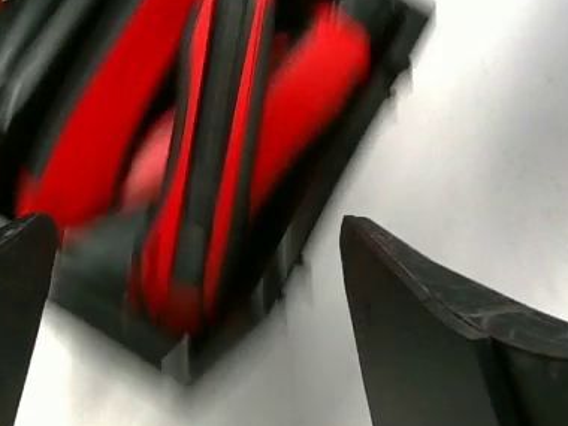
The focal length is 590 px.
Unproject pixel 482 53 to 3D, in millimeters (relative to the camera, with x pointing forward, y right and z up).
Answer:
(325, 107, 87)

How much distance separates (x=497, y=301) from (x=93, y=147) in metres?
0.168

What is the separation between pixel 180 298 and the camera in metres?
0.231

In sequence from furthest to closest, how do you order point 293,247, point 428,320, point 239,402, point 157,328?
point 239,402
point 157,328
point 293,247
point 428,320

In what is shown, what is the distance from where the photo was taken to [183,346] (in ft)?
0.754

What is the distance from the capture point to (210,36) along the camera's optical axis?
0.205m

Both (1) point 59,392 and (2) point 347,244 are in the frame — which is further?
(1) point 59,392

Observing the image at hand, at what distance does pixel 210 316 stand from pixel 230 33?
108 mm

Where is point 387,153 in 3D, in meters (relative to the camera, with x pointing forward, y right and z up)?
(0.306, 0.052, 0.031)

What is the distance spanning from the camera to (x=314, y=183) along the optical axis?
214 mm

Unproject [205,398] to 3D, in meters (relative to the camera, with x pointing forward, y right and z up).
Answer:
(0.273, -0.036, -0.084)

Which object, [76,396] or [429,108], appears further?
[429,108]

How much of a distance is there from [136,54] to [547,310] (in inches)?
9.67

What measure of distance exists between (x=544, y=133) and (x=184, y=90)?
0.213 meters

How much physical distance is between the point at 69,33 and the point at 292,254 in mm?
110

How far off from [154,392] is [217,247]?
8.4 cm

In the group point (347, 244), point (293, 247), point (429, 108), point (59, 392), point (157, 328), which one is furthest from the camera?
point (429, 108)

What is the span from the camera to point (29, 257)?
12.8cm

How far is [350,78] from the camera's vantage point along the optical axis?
224mm

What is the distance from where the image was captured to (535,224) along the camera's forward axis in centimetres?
32.5

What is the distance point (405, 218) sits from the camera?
305 mm

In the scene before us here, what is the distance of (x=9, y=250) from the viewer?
4.55 inches
